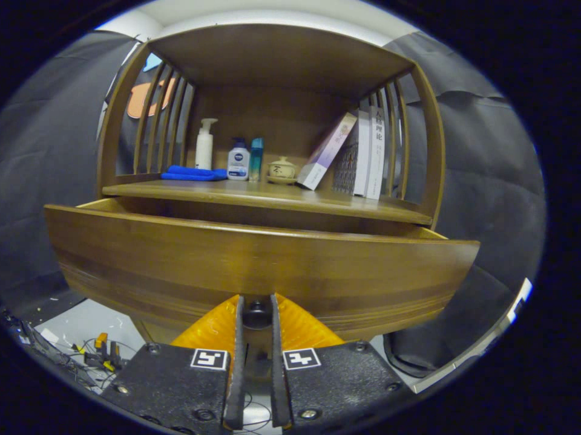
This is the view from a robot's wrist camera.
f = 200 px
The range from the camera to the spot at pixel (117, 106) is sixteen centimetres.
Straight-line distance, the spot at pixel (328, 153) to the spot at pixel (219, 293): thirty-nine centimetres.
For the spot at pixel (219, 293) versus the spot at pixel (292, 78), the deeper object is the spot at pixel (292, 78).
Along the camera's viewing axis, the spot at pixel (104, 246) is eleven centimetres out.
